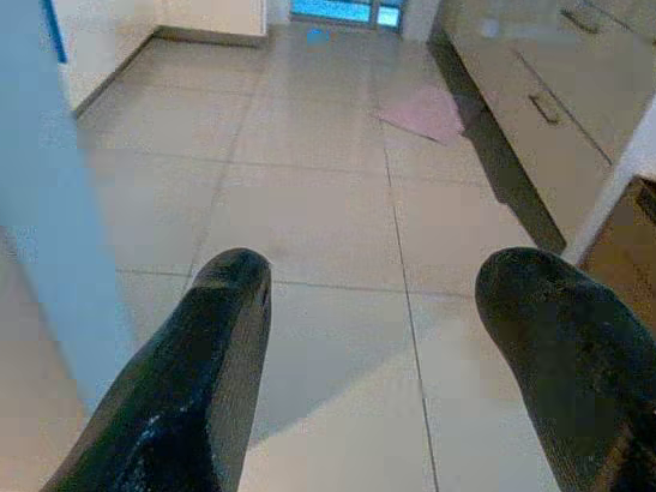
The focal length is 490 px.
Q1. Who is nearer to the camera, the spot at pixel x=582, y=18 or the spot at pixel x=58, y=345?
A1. the spot at pixel x=58, y=345

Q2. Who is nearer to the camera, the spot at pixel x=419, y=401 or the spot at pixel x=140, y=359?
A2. the spot at pixel x=140, y=359

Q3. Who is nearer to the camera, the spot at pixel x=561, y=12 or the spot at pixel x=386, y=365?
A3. the spot at pixel x=386, y=365

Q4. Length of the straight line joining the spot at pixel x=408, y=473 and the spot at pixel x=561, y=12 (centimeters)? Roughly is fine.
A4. 125 centimetres

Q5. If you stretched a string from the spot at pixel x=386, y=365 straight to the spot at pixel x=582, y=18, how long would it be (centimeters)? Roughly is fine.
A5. 101 centimetres

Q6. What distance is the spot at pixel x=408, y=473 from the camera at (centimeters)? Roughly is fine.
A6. 85 centimetres

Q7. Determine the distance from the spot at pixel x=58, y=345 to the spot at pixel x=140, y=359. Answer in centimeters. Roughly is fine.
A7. 47 centimetres

